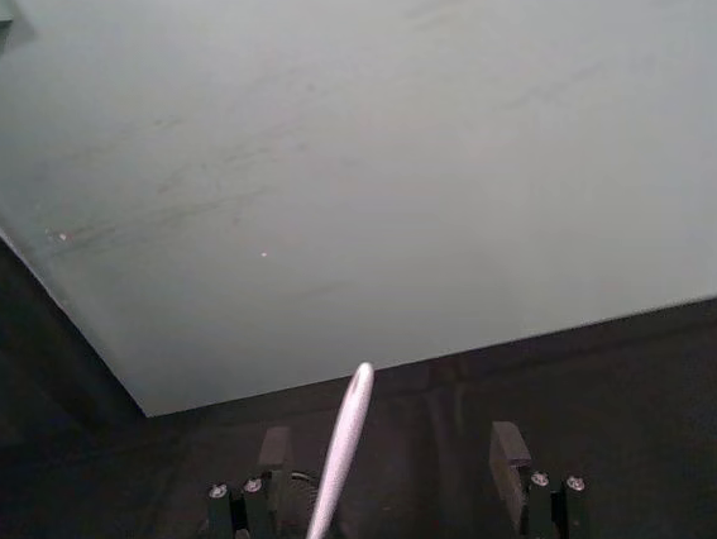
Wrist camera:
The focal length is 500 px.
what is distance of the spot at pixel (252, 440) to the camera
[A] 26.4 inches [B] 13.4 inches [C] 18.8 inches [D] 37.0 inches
[C]
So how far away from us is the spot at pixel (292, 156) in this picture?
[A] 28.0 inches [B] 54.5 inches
[A]
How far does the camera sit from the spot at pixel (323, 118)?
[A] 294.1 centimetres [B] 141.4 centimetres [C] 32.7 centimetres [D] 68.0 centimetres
[D]
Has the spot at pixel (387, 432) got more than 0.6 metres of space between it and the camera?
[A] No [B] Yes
[A]
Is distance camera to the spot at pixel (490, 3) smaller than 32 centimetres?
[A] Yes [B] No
[B]
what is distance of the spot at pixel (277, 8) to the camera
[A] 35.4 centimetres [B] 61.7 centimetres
[B]
